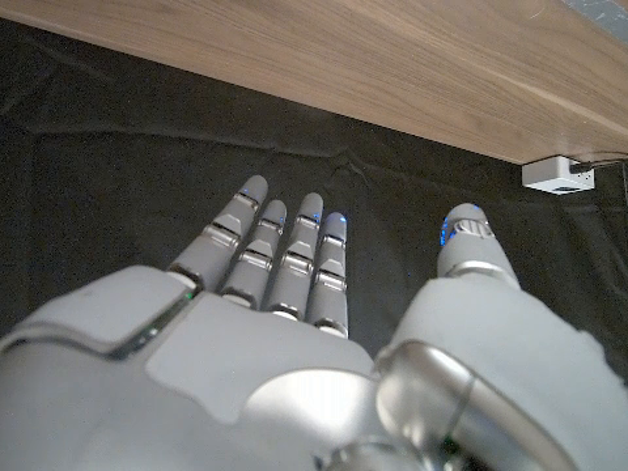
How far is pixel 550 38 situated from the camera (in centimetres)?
32.6

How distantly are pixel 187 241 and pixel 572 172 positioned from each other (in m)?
0.73

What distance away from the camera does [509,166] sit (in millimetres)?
629

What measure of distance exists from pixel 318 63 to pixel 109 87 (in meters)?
0.25

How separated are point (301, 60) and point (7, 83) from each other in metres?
0.32

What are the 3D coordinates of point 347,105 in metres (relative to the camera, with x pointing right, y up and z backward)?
(0.049, 0.180, -0.446)

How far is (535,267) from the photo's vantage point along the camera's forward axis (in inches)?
24.24

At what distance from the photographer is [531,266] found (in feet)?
2.01

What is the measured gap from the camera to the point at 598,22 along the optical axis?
30.6 cm

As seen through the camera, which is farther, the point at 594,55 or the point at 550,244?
the point at 550,244

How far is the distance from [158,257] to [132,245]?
0.03 m

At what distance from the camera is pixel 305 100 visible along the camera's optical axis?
17.05 inches

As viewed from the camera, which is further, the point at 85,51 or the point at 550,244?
the point at 550,244

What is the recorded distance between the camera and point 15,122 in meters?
0.31

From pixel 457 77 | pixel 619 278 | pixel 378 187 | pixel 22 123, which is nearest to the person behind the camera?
pixel 22 123

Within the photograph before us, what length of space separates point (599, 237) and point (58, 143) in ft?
3.45

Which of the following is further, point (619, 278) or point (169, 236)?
point (619, 278)

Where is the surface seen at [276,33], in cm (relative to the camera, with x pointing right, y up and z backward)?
(-4.1, 20.0, -31.8)

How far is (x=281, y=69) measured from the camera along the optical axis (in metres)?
0.37

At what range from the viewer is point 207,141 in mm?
379

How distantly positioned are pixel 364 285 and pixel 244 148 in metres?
0.25

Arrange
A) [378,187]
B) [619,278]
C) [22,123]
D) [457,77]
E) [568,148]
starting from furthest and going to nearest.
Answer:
[619,278] > [568,148] > [378,187] > [457,77] > [22,123]

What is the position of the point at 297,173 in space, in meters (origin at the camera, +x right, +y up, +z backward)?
(-0.024, 0.083, -0.424)
